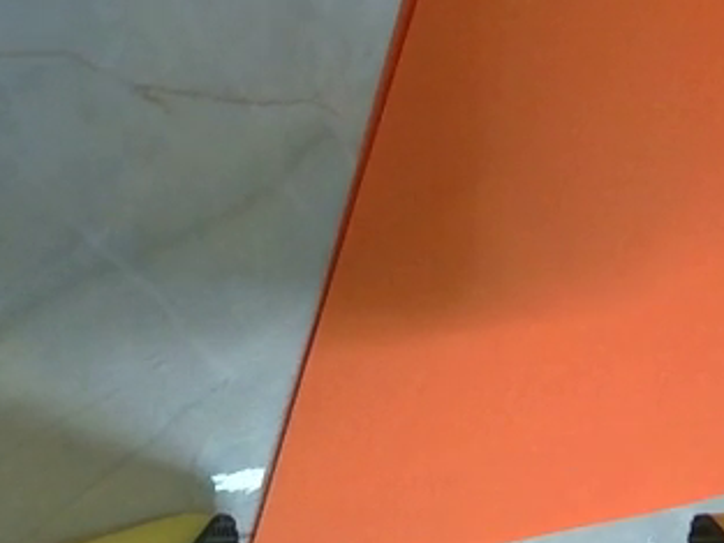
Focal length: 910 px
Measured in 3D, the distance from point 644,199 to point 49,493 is 7.0 cm.
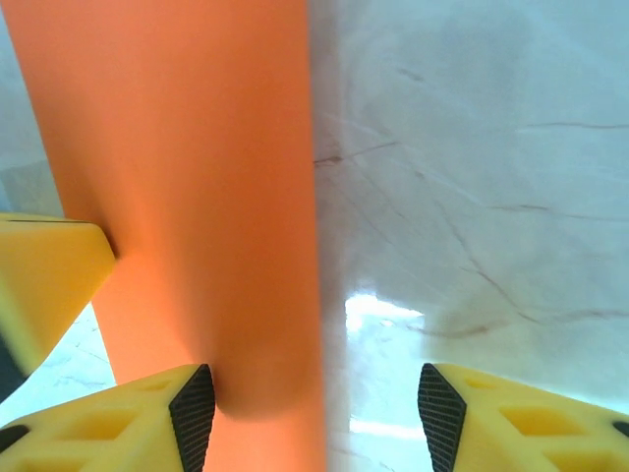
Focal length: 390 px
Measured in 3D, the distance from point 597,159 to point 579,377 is 5.2 cm.
